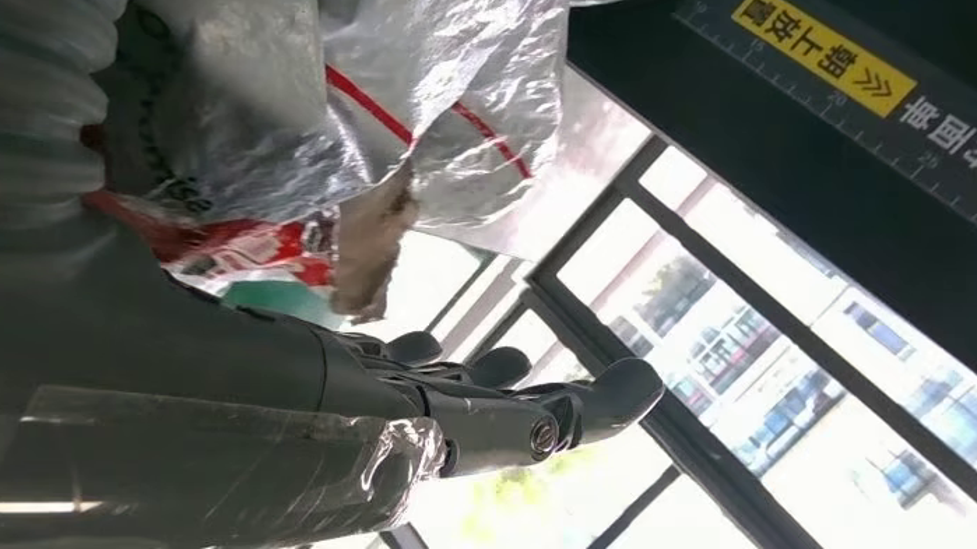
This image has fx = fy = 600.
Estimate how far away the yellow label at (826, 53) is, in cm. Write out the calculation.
Real span ≈ 8.6 cm
Endpoints: (744, 1), (901, 100)
Span in pixels = √((901 − 744)² + (100 − 1)²) = 186 px
Depth = focal length × real span / span in pixels = 600 × 8.6 / 186 = 27.7 cm
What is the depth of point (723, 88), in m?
0.299
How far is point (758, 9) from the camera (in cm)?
29.4
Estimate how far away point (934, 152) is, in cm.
25.6
